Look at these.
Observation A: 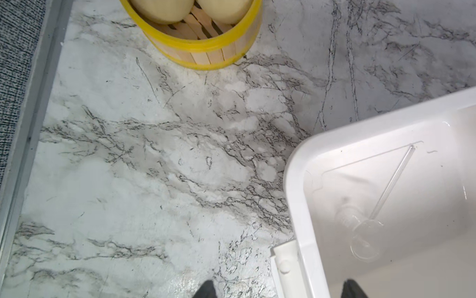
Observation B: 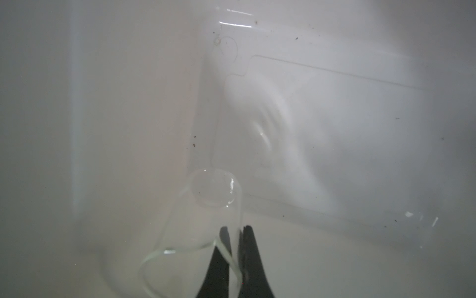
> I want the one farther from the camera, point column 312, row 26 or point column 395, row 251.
Point column 395, row 251
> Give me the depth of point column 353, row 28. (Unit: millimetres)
Around 148 mm
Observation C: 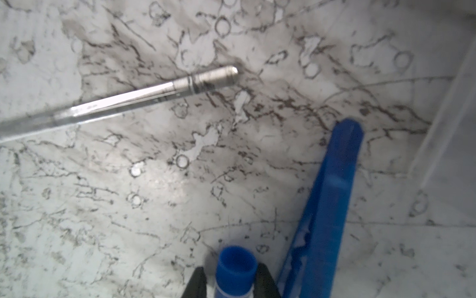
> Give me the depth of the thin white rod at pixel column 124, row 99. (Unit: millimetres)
Around 80 mm
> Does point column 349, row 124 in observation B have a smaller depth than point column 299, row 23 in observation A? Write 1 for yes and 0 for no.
1
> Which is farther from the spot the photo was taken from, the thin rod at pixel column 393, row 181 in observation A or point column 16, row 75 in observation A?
Point column 16, row 75 in observation A
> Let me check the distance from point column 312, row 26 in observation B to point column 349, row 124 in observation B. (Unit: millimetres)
Around 93 mm
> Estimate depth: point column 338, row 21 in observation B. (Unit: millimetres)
Around 148 mm
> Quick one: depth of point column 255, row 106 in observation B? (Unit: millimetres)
Around 171 mm
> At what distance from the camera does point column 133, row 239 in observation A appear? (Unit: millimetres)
Around 333 mm
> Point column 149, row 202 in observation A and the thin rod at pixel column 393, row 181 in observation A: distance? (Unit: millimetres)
Around 353 mm
